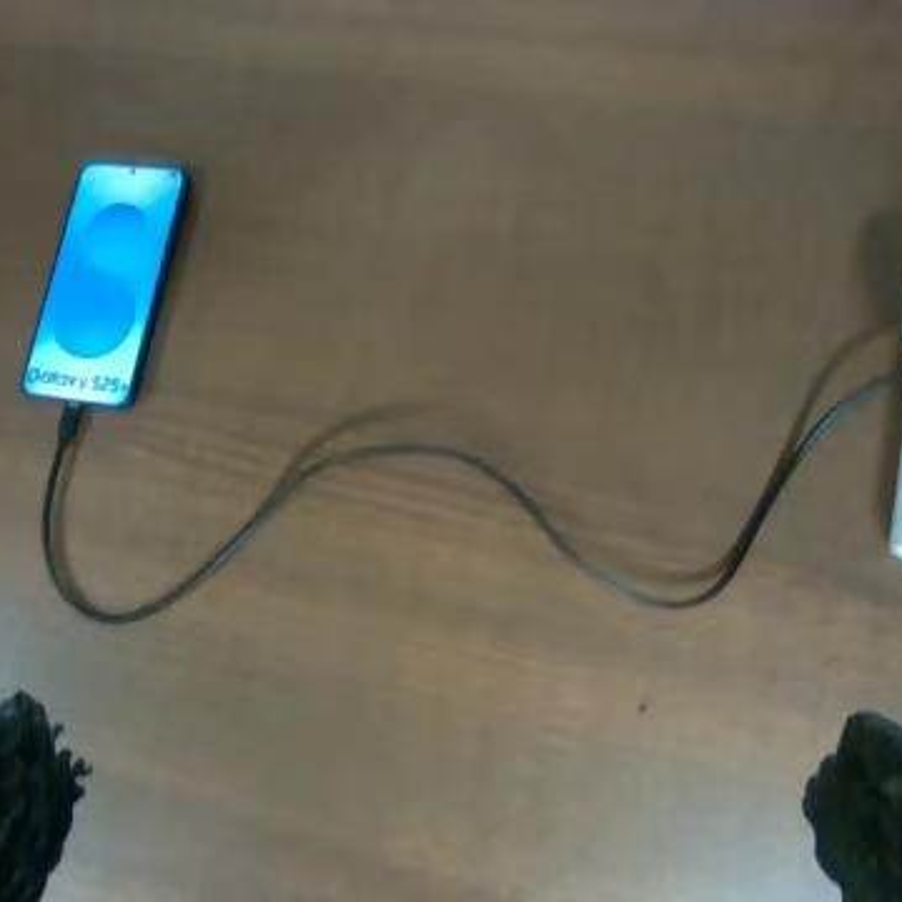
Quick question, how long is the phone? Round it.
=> 6 inches.
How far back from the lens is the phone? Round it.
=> 20 inches.
